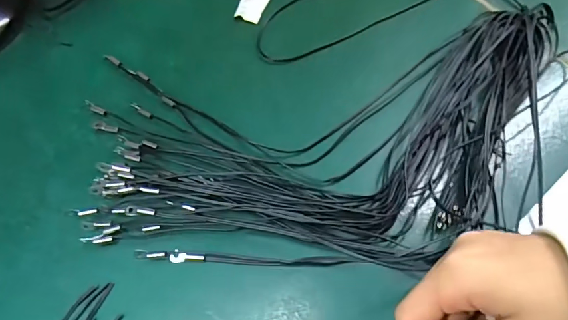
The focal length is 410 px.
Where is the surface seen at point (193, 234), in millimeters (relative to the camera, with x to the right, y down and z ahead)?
(-63, 52, 286)

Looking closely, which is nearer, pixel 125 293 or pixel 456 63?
pixel 125 293

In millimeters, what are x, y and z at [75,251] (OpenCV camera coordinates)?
(-145, 63, 290)

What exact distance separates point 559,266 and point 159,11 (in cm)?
36.9

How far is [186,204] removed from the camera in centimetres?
29.3

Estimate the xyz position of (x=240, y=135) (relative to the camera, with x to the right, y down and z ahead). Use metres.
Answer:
(-0.034, -0.019, 0.324)

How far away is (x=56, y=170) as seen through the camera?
320 millimetres

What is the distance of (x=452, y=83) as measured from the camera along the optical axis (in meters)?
0.315

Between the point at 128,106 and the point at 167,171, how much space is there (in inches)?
2.99

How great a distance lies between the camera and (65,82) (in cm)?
36.0

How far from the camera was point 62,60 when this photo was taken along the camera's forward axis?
373 millimetres

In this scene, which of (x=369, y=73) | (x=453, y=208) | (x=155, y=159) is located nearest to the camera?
(x=453, y=208)

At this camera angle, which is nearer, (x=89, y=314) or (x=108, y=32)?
(x=89, y=314)

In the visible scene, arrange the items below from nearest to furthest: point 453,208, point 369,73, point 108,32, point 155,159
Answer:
point 453,208
point 155,159
point 369,73
point 108,32

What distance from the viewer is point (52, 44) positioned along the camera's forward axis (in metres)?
0.382

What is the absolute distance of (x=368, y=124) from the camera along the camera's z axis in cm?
31.9

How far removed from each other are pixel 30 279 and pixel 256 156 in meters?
0.176

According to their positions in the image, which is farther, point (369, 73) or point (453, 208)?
point (369, 73)

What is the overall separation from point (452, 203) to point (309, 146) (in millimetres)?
111

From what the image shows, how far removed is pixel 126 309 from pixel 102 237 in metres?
0.051

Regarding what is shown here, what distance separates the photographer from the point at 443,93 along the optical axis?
0.313 metres

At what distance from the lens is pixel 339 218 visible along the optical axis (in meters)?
0.280

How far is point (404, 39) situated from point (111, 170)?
0.848ft
